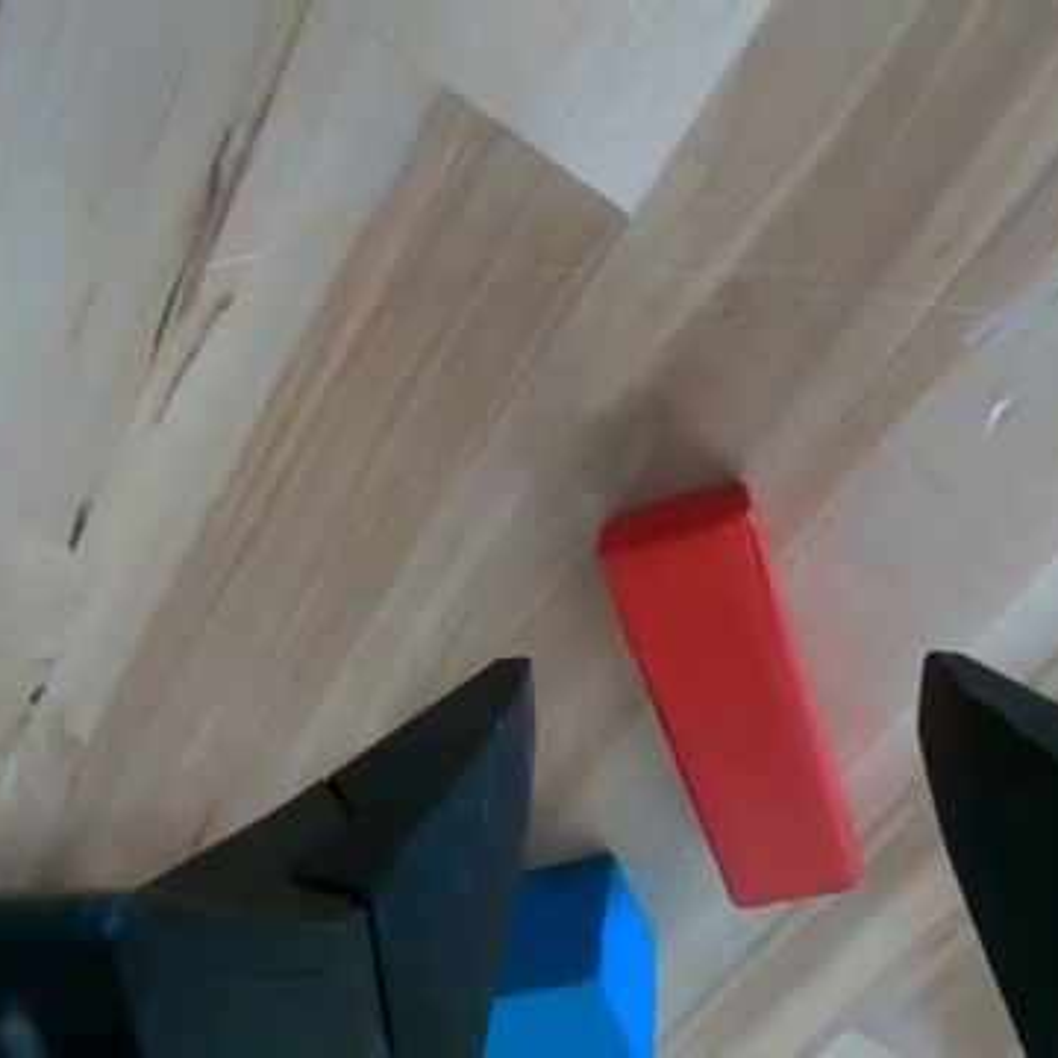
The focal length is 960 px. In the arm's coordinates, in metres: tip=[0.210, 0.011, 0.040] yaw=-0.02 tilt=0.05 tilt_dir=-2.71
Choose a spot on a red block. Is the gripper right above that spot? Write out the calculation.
Red block: at (683, 548)
Spot straight below the gripper: (725, 562)
Error right in the image ≈ -0.006 m
Error up in the image ≈ 0.002 m
Image right, in the arm's axes = (cos(yaw), sin(yaw)) = (cos(-0.02), sin(-0.02)) = (1.000, -0.020)
Image up, in the arm's axes = (-sin(yaw), cos(yaw)) = (0.020, 1.000)
Move = error right × image right + error up × image up = -0.006 × (1.000, -0.020) + 0.002 × (0.020, 1.000) = (-0.006, 0.002) m
New position = tip + move = (0.210, 0.011) + (-0.006, 0.002) = (0.204, 0.013) m
Distance to move = √((-0.006)² + 0.002²) = 0.006 m
Lined up (within 0.02 m)? 0.006 < 0.02, so yes
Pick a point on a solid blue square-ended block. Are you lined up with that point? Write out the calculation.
Solid blue square-ended block: at (574, 1009)
Spot straight below the gripper: (725, 562)
Error right in the image ≈ -0.023 m
Error up in the image ≈ -0.082 m
Image right, in the arm's axes = (cos(yaw), sin(yaw)) = (cos(-0.02), sin(-0.02)) = (1.000, -0.020)
Image up, in the arm's axes = (-sin(yaw), cos(yaw)) = (0.020, 1.000)
Move = error right × image right + error up × image up = -0.023 × (1.000, -0.020) + (-0.082) × (0.020, 1.000) = (-0.025, -0.082) m
New position = tip + move = (0.210, 0.011) + (-0.025, -0.082) = (0.185, -0.071) m
Distance to move = √((-0.025)² + (-0.082)²) = 0.086 m
Lined up (within 0.02 m)? 0.086 ≥ 0.02, so no
